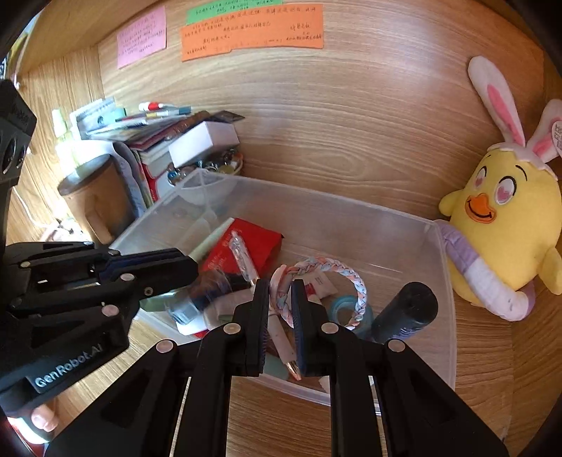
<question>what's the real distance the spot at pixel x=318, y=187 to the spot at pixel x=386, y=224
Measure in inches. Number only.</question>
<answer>5.7</answer>
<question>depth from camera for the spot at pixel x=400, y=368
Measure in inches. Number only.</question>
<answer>2.1</answer>
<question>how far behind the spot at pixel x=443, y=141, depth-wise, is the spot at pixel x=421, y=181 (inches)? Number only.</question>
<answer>1.9</answer>
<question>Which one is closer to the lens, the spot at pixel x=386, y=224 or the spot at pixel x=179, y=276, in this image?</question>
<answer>spot at pixel x=179, y=276</answer>
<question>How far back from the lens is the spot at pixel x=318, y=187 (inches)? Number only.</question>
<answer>12.0</answer>
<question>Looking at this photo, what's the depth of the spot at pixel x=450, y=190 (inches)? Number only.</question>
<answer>8.9</answer>
